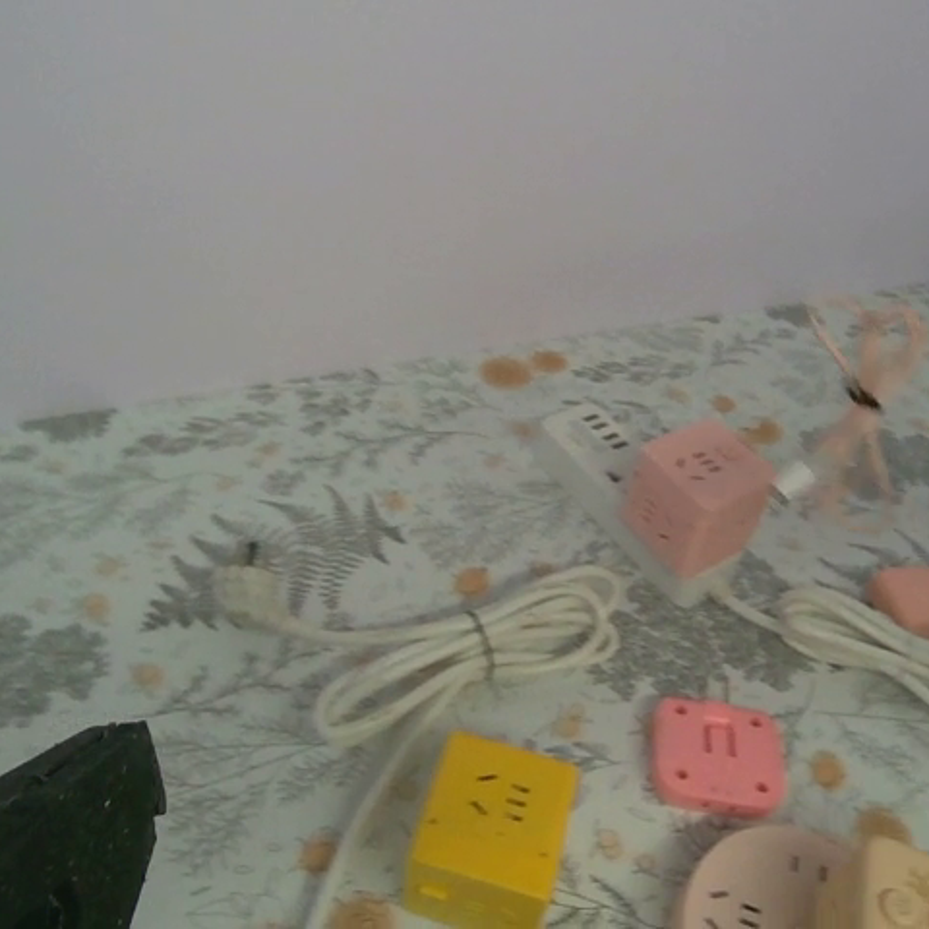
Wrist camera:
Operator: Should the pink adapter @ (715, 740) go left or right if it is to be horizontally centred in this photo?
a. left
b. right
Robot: a
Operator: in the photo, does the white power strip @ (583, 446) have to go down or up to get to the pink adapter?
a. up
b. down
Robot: b
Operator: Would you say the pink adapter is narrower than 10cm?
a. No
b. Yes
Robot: b
